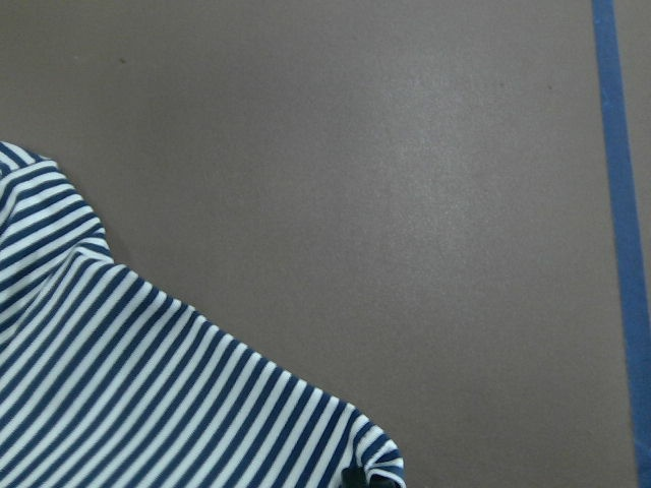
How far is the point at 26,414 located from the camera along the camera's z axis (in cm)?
15.9

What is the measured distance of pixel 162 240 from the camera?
0.610 ft

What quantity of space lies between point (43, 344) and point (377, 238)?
12.7 cm

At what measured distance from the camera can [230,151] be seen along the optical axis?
0.198 m

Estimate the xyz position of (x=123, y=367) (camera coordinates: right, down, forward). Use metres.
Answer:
(-0.071, 0.044, 0.165)

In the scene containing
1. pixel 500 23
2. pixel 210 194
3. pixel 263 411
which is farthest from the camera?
pixel 500 23

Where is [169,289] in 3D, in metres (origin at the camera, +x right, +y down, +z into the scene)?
(-0.060, 0.018, 0.180)

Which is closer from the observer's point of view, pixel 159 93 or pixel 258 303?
pixel 258 303

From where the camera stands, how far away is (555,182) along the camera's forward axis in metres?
0.192

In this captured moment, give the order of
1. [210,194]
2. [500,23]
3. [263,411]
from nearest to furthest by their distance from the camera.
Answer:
[263,411], [210,194], [500,23]

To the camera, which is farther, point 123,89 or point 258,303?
point 123,89

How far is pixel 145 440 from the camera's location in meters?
0.158

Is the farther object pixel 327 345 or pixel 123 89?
pixel 123 89

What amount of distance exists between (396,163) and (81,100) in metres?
0.140

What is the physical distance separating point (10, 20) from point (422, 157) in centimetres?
20.3

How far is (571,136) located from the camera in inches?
7.83

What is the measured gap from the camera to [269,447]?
0.519 ft

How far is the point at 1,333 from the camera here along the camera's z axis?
0.168m

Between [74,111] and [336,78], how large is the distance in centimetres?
11.5

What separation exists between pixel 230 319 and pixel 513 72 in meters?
0.162

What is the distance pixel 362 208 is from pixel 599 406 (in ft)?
0.365

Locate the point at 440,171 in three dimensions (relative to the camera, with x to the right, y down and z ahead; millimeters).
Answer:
(47, -29, 194)

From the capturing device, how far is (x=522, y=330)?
0.174m
